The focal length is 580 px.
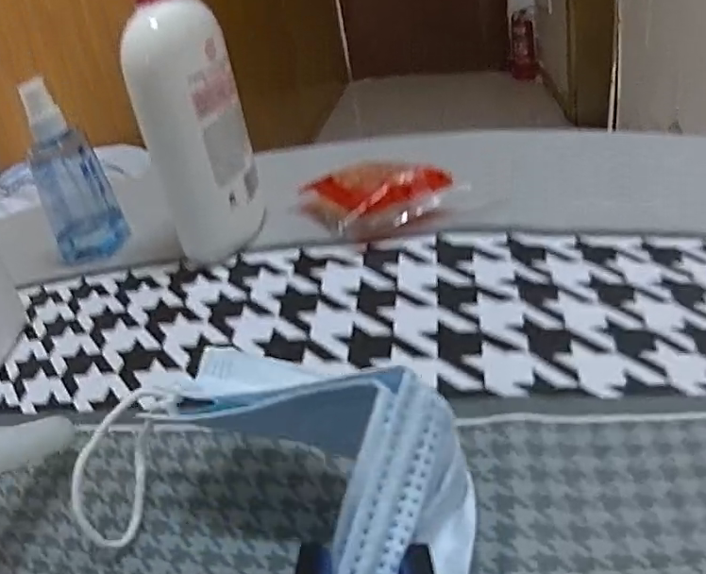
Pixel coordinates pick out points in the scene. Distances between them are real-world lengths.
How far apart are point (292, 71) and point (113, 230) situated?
7.461 feet

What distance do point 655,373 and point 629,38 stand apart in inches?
71.53

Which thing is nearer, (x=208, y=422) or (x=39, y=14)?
(x=208, y=422)

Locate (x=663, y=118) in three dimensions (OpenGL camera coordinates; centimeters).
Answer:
(84.3, 50.9, -140.0)

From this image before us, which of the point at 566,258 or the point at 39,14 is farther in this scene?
the point at 39,14

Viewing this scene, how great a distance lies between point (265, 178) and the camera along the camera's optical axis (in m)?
0.406

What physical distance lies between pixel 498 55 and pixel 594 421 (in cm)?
374.4

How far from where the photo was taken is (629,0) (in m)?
1.526

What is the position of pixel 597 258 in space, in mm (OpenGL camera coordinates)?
(118, 18, -266)

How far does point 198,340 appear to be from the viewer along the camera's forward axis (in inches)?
10.21

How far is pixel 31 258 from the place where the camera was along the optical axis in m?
0.393

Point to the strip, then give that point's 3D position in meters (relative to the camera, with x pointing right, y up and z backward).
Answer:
[8,453], at (-0.117, -0.050, -0.165)

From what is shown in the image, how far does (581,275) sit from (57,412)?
0.250 m

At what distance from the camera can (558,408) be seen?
0.191 m

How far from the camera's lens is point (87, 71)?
4.208 ft

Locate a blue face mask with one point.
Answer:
(361, 430)

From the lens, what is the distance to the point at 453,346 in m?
0.227

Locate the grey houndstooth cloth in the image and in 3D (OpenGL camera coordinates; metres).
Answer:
(691, 525), at (0.103, -0.067, -0.142)

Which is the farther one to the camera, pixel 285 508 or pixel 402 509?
pixel 285 508

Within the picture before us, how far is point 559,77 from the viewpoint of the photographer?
2732 millimetres
